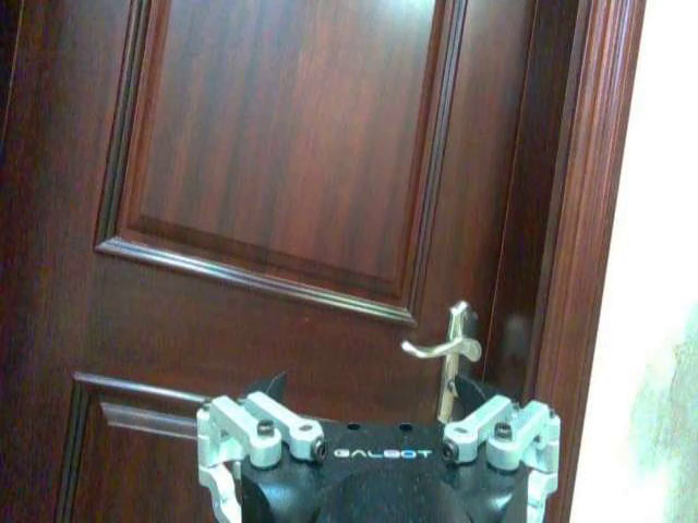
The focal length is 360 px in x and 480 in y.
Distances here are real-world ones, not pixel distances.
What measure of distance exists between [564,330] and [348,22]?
0.43 metres

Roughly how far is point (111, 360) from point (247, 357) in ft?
0.56

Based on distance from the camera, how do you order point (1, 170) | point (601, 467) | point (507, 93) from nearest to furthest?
1. point (1, 170)
2. point (601, 467)
3. point (507, 93)

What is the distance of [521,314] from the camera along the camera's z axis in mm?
486

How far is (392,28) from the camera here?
0.52m

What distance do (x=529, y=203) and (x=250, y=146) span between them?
1.303 ft

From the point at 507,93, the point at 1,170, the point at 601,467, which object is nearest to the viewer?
the point at 1,170

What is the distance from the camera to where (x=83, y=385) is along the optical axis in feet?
1.49

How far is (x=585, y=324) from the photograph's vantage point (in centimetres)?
44.2

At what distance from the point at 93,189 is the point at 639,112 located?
2.370 feet

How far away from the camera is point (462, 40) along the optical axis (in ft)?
1.75

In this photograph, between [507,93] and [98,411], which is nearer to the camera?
[98,411]

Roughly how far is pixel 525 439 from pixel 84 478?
548 millimetres

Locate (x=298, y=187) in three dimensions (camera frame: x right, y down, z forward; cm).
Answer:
(-7.7, -8.3, 49.8)

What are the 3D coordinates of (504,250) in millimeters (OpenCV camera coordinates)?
(230, -19, 535)

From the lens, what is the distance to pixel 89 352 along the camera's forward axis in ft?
1.50

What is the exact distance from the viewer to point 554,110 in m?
0.48

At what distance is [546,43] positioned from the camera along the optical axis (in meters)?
0.52

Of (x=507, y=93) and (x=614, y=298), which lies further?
(x=507, y=93)

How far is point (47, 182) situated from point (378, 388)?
0.48m

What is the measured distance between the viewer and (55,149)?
437 mm

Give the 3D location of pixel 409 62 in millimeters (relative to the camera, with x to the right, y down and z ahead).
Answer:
(84, -226, 522)
